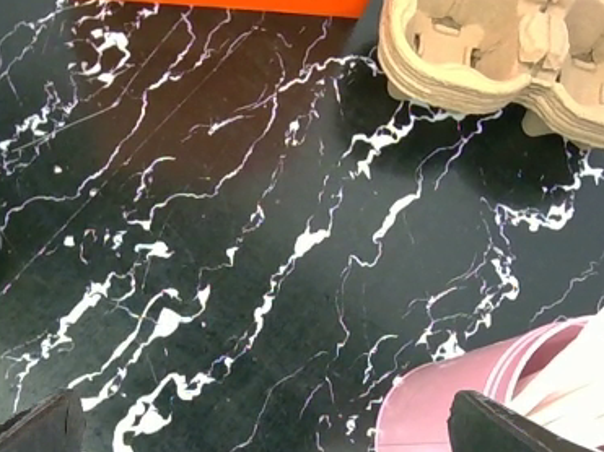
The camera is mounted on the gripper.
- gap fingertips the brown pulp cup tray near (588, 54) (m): 0.449
